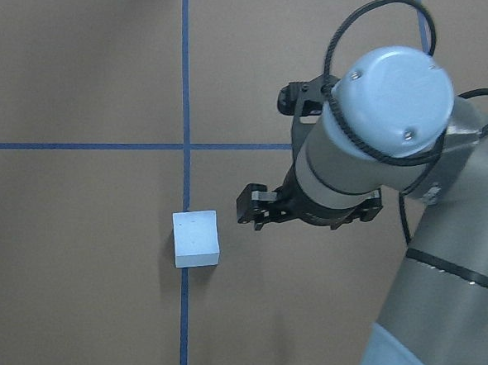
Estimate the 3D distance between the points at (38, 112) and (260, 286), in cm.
44.5
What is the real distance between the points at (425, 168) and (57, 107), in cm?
66.7
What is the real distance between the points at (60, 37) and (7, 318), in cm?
47.7
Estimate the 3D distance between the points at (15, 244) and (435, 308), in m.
0.617
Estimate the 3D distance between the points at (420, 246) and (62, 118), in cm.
64.9
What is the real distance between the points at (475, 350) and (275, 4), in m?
0.755
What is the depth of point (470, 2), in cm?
100.3
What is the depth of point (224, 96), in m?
0.934
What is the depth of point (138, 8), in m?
0.992
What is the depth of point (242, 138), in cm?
90.5
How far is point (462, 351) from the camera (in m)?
0.402
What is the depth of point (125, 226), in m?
0.853
